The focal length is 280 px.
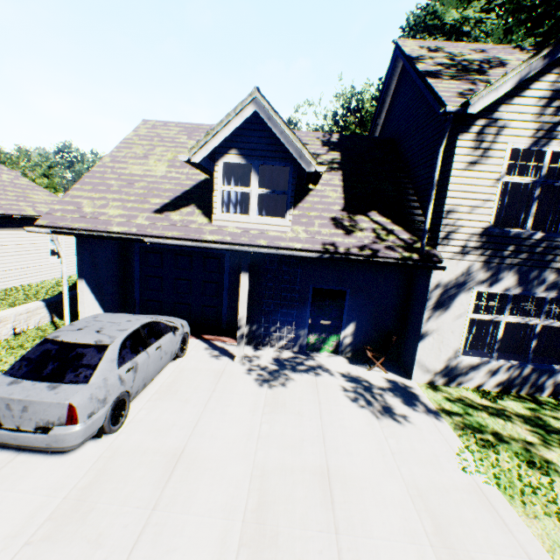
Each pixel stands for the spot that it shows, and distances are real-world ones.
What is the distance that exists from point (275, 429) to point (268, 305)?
13.3ft

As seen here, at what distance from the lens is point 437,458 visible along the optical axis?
17.0 ft

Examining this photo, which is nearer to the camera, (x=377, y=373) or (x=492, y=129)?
(x=492, y=129)

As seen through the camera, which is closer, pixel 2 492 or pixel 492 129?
pixel 2 492

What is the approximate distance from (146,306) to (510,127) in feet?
39.9

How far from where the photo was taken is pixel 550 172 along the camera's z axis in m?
7.00

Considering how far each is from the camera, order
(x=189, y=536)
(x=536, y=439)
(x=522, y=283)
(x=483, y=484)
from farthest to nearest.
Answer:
(x=522, y=283) > (x=536, y=439) > (x=483, y=484) > (x=189, y=536)

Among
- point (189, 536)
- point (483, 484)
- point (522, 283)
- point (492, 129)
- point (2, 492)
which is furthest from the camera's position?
point (522, 283)

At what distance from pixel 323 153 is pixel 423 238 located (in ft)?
17.6

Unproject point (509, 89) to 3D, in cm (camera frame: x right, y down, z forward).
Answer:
(529, -438, 645)

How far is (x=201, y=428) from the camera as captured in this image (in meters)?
5.41

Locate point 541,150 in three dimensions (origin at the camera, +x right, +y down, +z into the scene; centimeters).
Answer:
(619, -308, 664)

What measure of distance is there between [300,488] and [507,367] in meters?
6.83

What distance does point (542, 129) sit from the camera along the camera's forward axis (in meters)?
6.56

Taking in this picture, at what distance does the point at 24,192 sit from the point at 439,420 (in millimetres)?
20313

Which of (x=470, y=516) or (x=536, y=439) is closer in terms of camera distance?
(x=470, y=516)

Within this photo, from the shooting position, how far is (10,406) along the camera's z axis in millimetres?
4176

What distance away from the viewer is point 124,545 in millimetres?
3391

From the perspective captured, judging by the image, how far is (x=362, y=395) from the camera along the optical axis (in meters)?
6.96

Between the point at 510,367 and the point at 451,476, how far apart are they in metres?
4.49

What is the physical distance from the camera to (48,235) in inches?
592

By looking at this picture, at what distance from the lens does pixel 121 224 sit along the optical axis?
7.48 meters

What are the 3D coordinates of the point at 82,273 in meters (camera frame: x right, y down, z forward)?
(-5.90, -0.20, 8.37)
